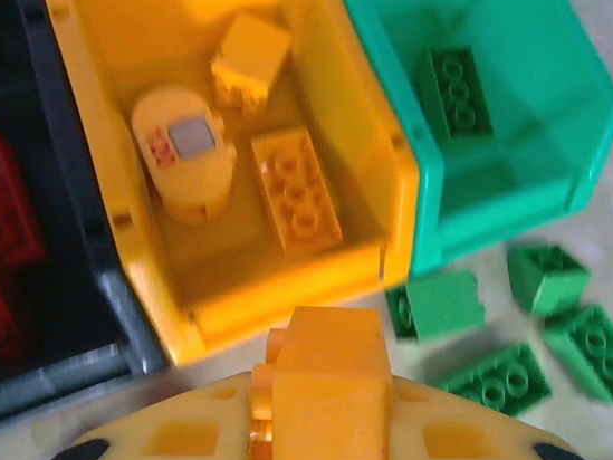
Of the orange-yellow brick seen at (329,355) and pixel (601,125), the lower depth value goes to the orange-yellow brick seen at (329,355).
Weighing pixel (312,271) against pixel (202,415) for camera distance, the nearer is pixel (202,415).
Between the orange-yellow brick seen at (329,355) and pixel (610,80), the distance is 0.23 meters.
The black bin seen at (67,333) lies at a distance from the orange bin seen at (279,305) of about 0.11 meters.
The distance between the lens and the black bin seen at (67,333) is 0.22 meters.
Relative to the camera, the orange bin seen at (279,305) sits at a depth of 0.20 meters.
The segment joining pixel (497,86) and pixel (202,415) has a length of 0.27 meters.
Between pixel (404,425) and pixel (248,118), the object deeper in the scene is pixel (248,118).
